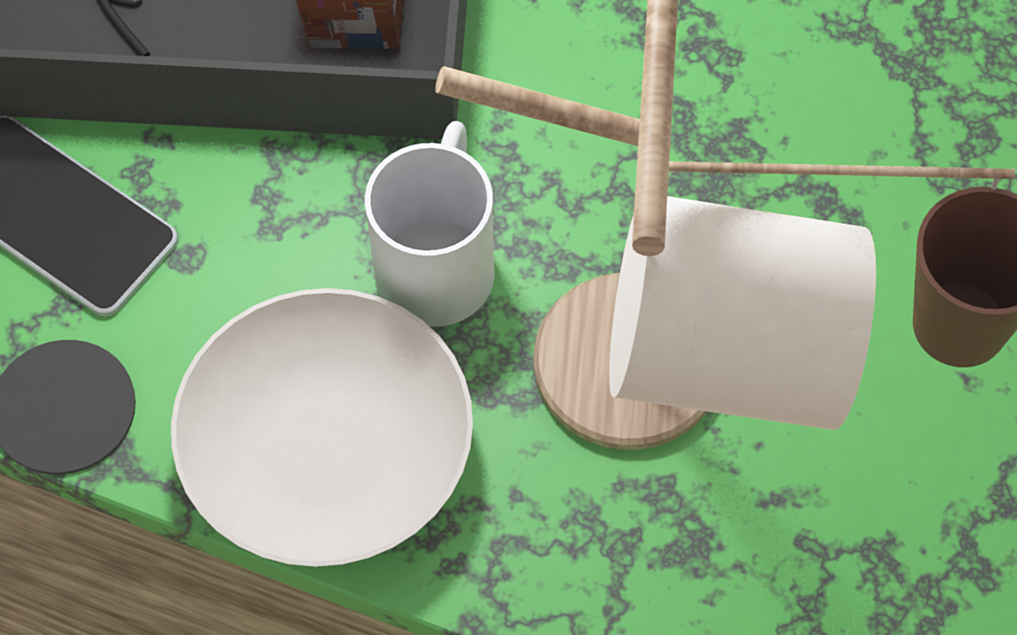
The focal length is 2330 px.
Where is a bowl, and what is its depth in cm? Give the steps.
Pixel: (322, 427)
Edge pixels: (172, 437), (471, 416)
Span in the image = √((471 − 172)² + (437 − 416)²) = 300 px
True span ≈ 17.9 cm
Depth = focal length × true span / span in the image = 2330 × 17.9 / 300 = 139.0 cm
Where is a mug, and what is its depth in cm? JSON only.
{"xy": [432, 217], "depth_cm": 148.9}
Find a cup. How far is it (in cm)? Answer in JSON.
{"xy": [968, 271], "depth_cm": 127.7}
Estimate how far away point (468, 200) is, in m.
1.452
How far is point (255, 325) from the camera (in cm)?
142.9
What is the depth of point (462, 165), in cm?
141.6
